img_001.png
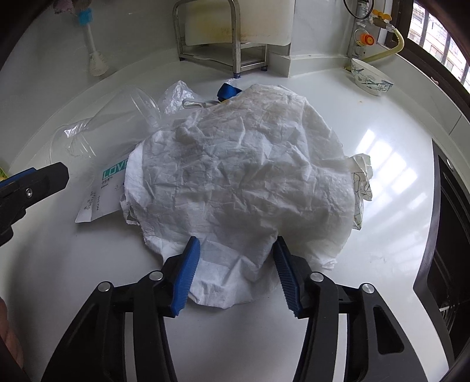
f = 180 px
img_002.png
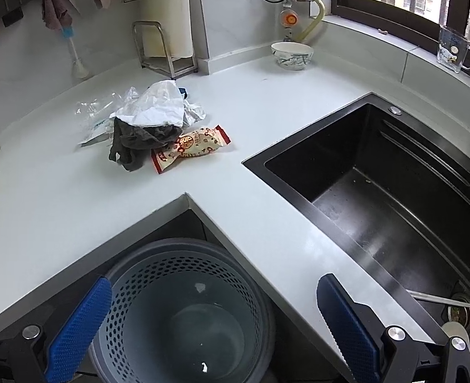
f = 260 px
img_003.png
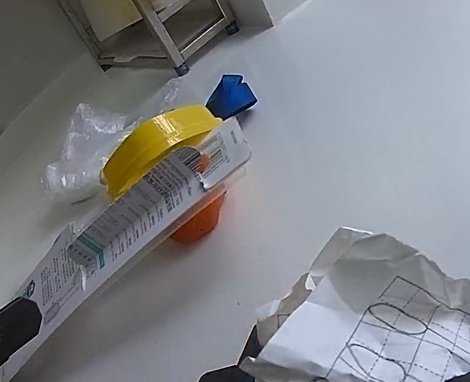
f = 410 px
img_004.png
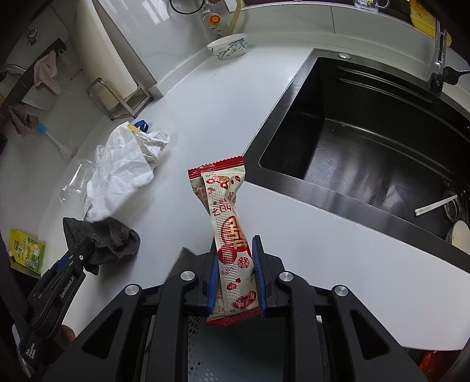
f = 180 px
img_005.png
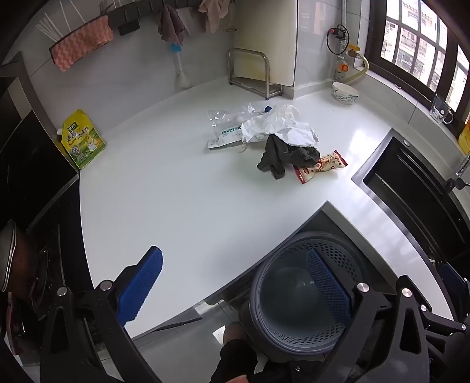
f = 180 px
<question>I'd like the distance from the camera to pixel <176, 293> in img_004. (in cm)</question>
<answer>Its depth is about 6.5 centimeters.</answer>
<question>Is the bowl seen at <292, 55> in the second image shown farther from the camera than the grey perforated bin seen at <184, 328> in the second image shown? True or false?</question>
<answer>true</answer>
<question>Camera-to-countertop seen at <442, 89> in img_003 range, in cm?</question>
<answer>It's 21.2 centimeters away.</answer>
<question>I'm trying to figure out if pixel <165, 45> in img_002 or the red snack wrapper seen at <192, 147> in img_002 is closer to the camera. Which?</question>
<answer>Should be the red snack wrapper seen at <192, 147> in img_002.</answer>
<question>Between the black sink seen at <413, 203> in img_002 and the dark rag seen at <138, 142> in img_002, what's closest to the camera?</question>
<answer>The dark rag is the nearer one.</answer>
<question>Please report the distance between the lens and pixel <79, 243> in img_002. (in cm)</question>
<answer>Close to 29.9 centimeters.</answer>
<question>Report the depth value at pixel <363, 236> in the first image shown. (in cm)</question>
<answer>I'd estimate 12.6 centimeters.</answer>
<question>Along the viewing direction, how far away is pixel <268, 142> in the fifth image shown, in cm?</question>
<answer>It's about 31.9 centimeters away.</answer>
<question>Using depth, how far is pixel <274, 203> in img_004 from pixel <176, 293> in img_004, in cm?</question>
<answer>Roughly 13.0 centimeters.</answer>
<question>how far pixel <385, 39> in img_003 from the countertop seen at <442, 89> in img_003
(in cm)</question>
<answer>8.2 centimeters</answer>
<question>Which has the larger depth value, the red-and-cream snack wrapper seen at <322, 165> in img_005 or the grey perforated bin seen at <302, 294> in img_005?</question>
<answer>The grey perforated bin is more distant.</answer>
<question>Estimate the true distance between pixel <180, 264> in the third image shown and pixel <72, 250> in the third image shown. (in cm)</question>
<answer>Straight line: 5.8 centimeters.</answer>
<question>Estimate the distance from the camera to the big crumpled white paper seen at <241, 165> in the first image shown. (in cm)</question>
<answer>I'd estimate 10.1 centimeters.</answer>
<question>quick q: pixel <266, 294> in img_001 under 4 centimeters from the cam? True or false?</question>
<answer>false</answer>
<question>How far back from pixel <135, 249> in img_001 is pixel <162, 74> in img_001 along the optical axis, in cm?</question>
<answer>Pixel <162, 74> in img_001 is 16.7 centimeters farther back.</answer>
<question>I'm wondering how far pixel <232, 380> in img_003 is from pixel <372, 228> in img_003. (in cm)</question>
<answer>I'd say 10.8 centimeters.</answer>
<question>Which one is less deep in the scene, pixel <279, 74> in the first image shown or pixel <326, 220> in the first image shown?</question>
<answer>Pixel <326, 220> in the first image shown sits closer.</answer>
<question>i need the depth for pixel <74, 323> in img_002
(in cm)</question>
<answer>Close to 6.9 centimeters.</answer>
